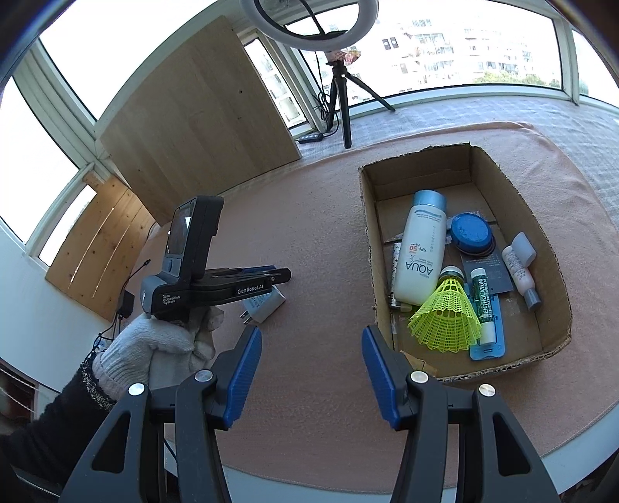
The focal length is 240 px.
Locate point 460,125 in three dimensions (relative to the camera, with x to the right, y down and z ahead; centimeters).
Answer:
(31.0, -29.5, 35.4)

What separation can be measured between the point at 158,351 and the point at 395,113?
2.108 ft

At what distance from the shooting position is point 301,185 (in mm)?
436

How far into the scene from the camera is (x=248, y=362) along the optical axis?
89 mm

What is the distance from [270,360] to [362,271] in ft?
0.502

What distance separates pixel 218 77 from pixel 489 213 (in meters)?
0.565

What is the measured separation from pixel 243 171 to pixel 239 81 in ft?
0.753

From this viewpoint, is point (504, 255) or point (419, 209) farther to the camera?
point (419, 209)

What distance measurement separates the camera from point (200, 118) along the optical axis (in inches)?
17.35

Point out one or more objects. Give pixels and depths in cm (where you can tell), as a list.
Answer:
- ring-light tripod (340,101)
- yellow shuttlecock (445,313): 16.7 cm
- blue jar (470,232): 21.1 cm
- wooden board (193,115): 43.4 cm
- sunscreen bottle (421,251): 21.6 cm
- lip balm (483,305): 16.8 cm

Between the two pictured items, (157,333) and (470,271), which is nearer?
(157,333)

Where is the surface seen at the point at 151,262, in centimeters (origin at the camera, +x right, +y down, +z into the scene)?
(-46.4, -1.9, 58.6)

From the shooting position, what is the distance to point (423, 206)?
242 mm

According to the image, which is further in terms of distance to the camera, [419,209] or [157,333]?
[419,209]

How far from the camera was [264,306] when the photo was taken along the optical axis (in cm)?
28.9

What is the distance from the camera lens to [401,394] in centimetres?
6.7

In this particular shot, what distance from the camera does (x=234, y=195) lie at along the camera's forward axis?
0.549 meters

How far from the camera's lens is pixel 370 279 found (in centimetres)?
26.9
